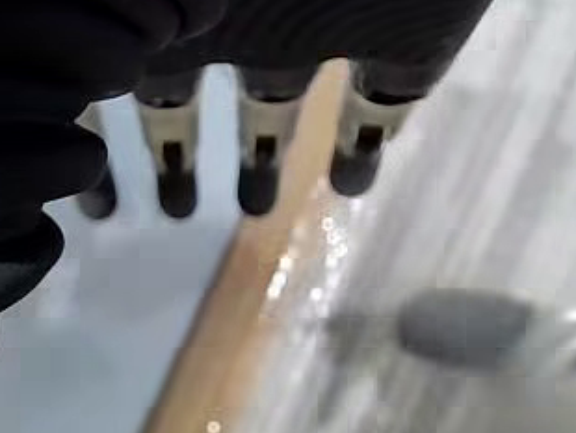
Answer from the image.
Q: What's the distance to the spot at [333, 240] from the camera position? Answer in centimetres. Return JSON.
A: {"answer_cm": 60}
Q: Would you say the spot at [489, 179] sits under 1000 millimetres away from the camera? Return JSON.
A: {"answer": true}
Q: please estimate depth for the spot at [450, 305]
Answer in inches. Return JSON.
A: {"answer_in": 22}
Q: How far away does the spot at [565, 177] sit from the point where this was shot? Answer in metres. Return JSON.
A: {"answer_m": 0.57}
